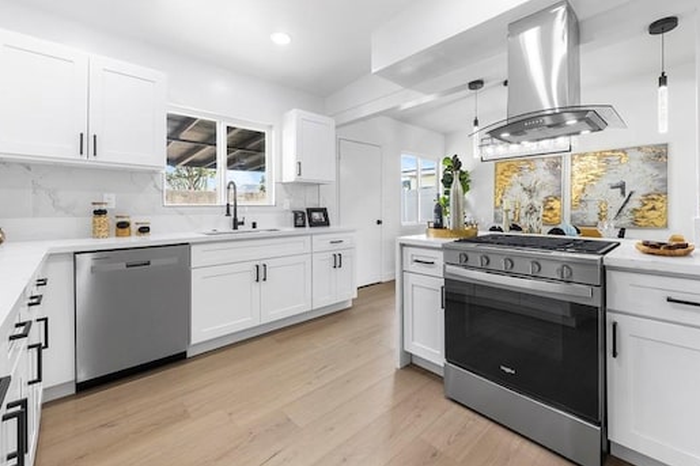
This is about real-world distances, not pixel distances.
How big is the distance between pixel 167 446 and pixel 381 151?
4304 mm

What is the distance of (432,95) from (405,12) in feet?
2.64

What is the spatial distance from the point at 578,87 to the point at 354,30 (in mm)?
1781

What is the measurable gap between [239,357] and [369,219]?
2.83 meters

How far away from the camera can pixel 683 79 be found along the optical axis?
3.35 meters

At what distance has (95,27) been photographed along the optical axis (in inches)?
103

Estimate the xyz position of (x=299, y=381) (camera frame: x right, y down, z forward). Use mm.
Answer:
(-328, 993, 2280)

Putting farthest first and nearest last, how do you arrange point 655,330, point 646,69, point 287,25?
1. point 646,69
2. point 287,25
3. point 655,330

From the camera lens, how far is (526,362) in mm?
1616

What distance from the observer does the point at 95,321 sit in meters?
2.22

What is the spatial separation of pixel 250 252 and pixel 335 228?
100 centimetres

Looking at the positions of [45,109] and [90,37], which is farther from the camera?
[90,37]

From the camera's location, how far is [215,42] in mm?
2811

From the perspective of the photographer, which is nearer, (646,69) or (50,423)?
(50,423)

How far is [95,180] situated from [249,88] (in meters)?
1.70

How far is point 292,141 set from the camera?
3602mm

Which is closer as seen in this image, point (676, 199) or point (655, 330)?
point (655, 330)

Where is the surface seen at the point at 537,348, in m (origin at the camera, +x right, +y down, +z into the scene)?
(0.93, 0.56, 1.57)

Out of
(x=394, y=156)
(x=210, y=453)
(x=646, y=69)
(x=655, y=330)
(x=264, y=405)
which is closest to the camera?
(x=655, y=330)

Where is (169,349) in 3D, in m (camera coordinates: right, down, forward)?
(-1.32, 0.85, 2.52)

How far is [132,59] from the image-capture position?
279cm

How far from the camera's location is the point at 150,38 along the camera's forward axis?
9.08ft

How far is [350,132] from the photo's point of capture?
4.54 meters
